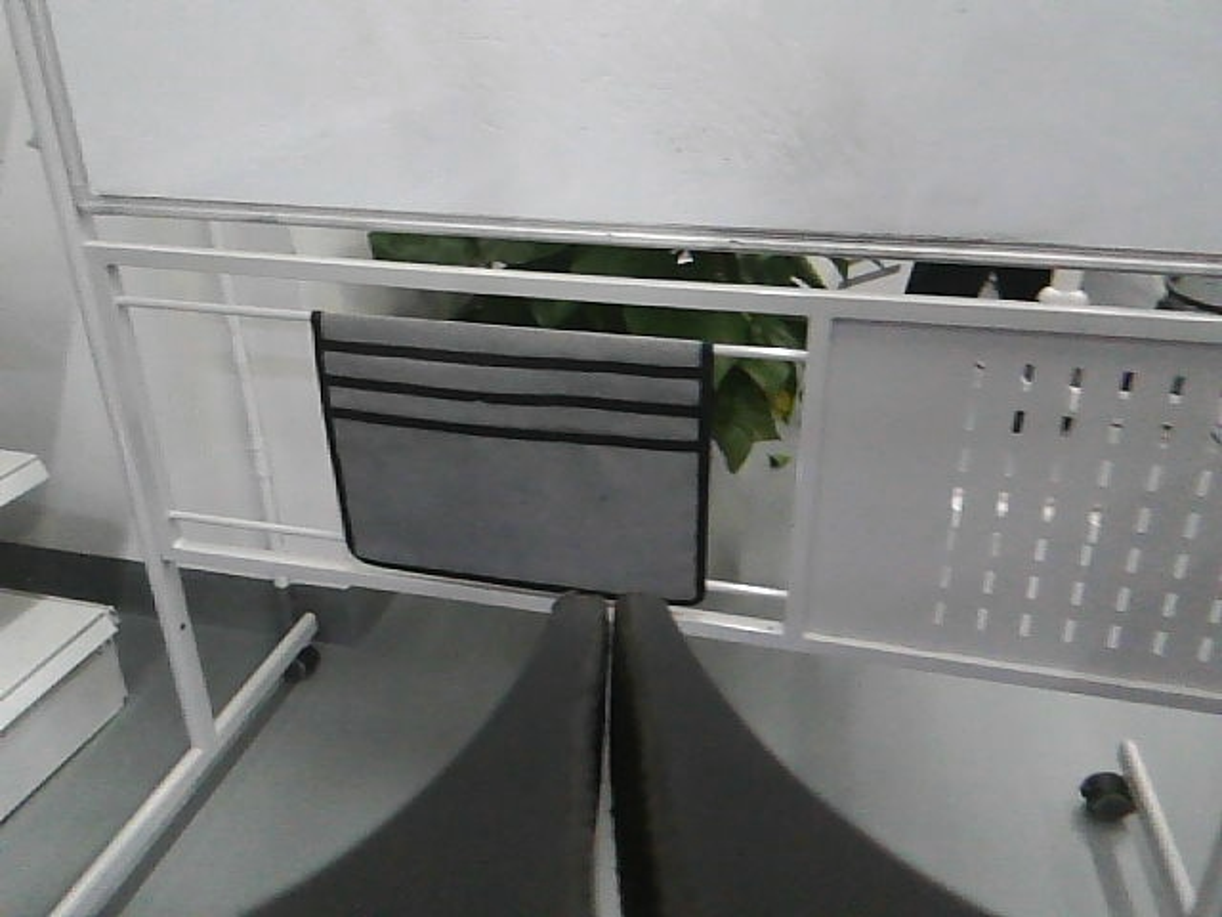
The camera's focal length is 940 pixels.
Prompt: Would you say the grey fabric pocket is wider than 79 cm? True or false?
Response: false

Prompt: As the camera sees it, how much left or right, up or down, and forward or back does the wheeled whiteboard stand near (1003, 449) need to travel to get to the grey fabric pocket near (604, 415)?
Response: left: 35.2 cm / up: 3.1 cm / forward: 6.5 cm

